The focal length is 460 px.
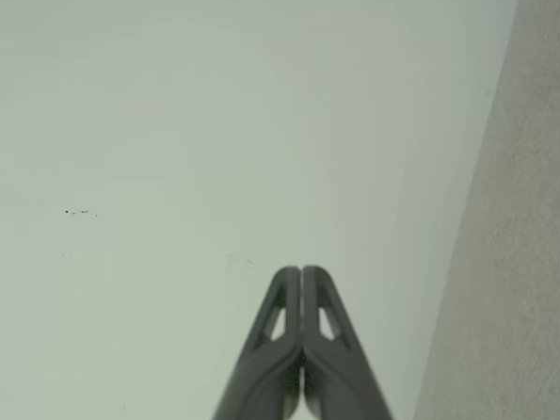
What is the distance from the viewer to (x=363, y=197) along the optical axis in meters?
0.636

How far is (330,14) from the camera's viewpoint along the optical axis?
531 mm

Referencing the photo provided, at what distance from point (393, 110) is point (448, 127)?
0.073 meters

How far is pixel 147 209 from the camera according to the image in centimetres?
67.9

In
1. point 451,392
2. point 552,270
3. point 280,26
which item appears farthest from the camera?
point 280,26

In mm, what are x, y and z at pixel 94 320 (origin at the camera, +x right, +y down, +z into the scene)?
(-307, 183, 753)

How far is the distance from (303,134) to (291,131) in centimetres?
1.6

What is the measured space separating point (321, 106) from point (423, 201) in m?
0.192

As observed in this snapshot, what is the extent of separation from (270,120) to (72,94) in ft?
0.837

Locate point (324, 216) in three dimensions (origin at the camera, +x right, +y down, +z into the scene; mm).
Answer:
(63, 8, 655)

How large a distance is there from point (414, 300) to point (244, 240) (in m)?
0.288

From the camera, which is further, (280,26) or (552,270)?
(280,26)

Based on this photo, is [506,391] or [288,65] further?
[288,65]

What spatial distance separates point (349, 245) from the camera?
67.5 centimetres

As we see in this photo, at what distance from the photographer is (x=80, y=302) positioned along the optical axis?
29.18 inches

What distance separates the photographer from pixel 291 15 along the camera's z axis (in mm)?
536

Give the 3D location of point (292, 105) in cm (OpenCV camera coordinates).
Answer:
(1.5, -13.0, 58.4)

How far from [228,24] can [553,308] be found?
1.498 feet

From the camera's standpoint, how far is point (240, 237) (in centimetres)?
68.7

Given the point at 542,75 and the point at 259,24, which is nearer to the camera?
the point at 542,75

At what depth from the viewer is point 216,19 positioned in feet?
1.790

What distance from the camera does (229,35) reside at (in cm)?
55.2

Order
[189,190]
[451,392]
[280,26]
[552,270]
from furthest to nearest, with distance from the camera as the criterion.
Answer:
[189,190] → [280,26] → [451,392] → [552,270]
